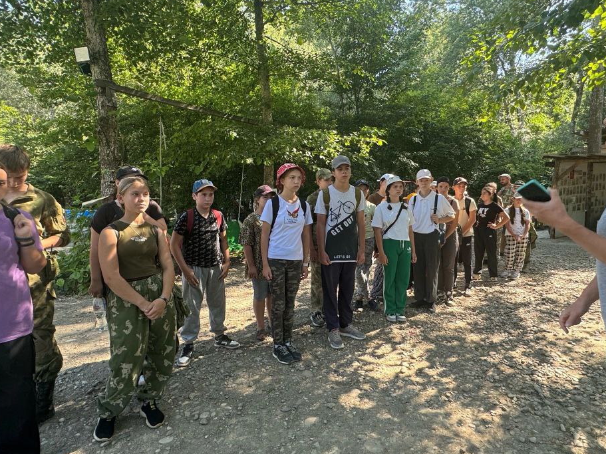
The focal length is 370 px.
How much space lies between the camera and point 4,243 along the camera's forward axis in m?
2.53

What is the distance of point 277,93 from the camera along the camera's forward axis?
11.2 metres

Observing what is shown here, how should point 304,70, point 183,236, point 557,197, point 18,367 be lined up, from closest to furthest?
1. point 557,197
2. point 18,367
3. point 183,236
4. point 304,70

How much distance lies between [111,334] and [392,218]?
339 cm

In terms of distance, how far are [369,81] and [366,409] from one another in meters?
13.5

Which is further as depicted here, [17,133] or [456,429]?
[17,133]

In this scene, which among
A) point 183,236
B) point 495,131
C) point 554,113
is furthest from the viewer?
point 495,131

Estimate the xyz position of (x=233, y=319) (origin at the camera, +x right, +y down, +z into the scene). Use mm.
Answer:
(-990, 1352, 5616)

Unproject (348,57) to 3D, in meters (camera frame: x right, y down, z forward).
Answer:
(1.72, -6.17, 13.43)

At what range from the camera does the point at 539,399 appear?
318cm

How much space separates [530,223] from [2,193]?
791 centimetres

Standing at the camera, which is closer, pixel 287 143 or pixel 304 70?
pixel 287 143

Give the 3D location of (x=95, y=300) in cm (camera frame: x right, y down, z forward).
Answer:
(-214, 76, 410)

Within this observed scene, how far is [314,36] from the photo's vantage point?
39.9ft

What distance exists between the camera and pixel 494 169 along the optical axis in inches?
633

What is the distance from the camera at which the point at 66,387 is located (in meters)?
3.80

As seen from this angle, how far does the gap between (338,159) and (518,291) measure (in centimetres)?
446

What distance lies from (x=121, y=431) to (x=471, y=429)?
2727 mm

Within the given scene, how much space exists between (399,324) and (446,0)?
23241mm

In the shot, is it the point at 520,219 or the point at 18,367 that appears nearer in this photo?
the point at 18,367

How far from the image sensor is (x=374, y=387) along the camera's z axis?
11.6ft

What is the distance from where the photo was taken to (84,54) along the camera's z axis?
6904 mm

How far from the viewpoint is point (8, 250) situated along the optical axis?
2.55 meters
